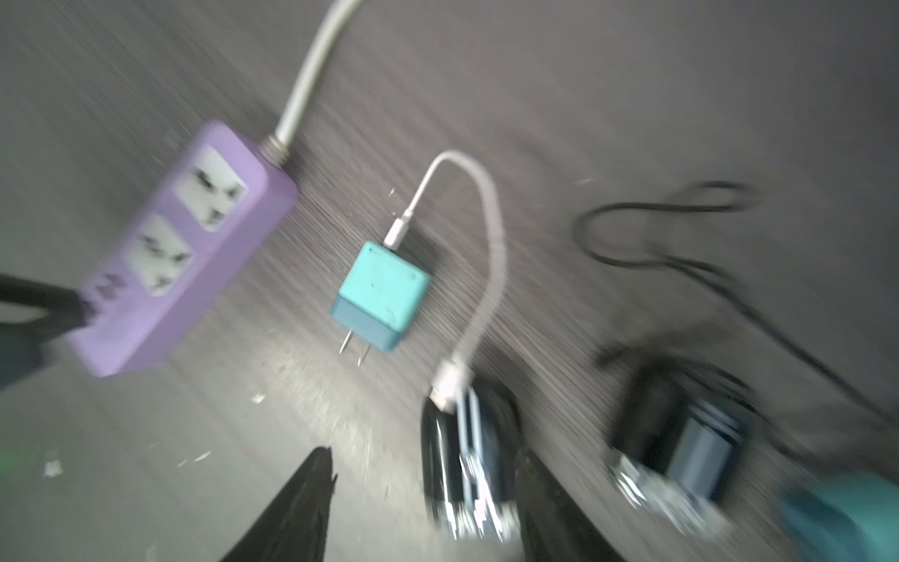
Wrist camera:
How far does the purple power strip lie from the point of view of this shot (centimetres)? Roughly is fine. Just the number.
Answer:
18
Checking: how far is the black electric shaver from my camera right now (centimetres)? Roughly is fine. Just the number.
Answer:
15
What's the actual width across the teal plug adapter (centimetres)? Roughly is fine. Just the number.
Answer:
4
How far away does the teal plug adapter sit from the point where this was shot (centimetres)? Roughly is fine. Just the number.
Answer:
16
